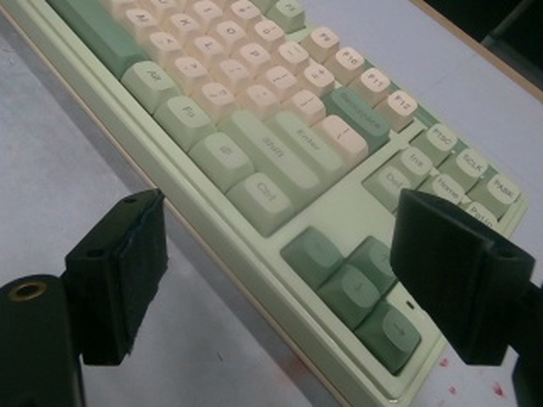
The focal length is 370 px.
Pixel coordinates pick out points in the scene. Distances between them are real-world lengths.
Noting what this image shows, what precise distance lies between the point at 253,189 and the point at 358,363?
7.1 cm

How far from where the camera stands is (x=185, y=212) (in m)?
0.14

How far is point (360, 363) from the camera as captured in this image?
0.410 feet

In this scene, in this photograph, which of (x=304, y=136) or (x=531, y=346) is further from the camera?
(x=304, y=136)

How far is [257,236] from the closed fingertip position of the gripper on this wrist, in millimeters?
27

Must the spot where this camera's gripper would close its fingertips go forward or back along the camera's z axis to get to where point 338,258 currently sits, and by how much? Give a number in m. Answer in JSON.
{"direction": "forward", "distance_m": 0.024}

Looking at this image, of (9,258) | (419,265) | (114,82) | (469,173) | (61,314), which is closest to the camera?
(61,314)

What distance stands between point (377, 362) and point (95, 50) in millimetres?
171

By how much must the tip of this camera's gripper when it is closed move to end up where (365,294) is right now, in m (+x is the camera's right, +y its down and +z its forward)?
(0.031, 0.026, 0.019)

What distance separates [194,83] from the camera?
0.529ft

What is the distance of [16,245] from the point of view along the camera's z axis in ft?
0.41

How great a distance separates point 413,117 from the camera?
0.20 metres

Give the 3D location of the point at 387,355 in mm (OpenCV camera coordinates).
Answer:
(39, 51, 126)

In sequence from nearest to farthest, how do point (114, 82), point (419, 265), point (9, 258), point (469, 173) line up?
1. point (419, 265)
2. point (9, 258)
3. point (114, 82)
4. point (469, 173)

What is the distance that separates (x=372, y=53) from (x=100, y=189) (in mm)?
247

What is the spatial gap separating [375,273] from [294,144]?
0.207 feet

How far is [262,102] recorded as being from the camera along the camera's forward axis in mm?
167

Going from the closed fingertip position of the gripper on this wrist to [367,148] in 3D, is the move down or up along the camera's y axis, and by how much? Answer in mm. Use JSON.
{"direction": "up", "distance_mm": 32}

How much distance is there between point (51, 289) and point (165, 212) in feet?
0.29

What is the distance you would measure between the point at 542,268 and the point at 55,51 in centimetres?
28.8

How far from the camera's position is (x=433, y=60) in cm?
34.0

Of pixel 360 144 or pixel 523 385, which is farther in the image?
pixel 360 144

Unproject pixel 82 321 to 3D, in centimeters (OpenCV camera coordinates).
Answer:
(-3.5, 2.2, 6.7)

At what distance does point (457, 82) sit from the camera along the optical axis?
1.089 feet

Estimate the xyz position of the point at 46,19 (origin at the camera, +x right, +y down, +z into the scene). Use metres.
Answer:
(-0.102, -0.084, 0.161)

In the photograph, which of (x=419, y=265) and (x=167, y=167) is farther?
(x=167, y=167)

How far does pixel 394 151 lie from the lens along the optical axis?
0.19 metres
